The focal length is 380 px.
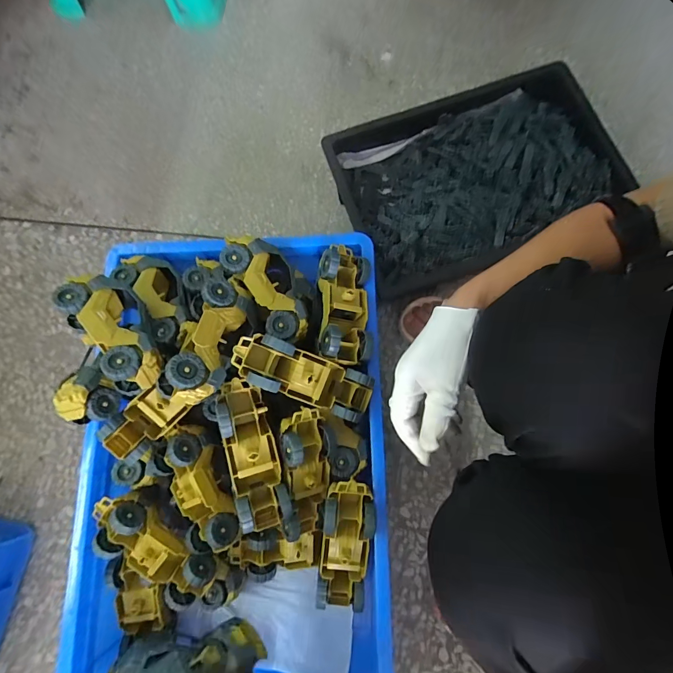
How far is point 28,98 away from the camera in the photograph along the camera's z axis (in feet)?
2.50

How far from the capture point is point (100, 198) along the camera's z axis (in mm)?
717

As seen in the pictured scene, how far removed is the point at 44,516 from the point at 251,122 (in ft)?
2.49

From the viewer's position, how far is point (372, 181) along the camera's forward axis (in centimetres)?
66.9

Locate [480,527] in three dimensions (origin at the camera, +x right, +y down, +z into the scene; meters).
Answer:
(0.100, 0.132, 0.262)

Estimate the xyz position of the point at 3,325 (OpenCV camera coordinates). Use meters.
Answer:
(-0.598, -0.019, 0.679)

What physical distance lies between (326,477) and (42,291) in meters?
0.62

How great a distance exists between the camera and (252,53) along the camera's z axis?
0.70 m

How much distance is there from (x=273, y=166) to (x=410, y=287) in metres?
0.35

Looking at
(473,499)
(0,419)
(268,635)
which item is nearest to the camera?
(473,499)

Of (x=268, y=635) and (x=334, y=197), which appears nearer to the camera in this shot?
(x=268, y=635)

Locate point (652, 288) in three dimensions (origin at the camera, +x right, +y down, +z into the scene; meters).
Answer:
(0.291, -0.044, 0.347)

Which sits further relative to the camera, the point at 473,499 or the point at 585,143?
the point at 585,143

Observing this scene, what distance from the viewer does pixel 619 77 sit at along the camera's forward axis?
2.173 ft

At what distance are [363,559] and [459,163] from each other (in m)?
0.60

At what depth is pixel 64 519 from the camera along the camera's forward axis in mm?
594

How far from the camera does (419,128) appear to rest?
2.048 ft

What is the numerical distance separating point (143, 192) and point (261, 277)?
0.40 m

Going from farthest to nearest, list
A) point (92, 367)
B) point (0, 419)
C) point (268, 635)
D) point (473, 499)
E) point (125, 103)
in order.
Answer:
point (125, 103) → point (0, 419) → point (268, 635) → point (92, 367) → point (473, 499)

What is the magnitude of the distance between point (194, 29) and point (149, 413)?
2.501 feet

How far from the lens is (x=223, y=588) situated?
513mm

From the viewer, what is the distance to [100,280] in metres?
0.47

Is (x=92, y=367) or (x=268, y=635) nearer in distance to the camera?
(x=92, y=367)
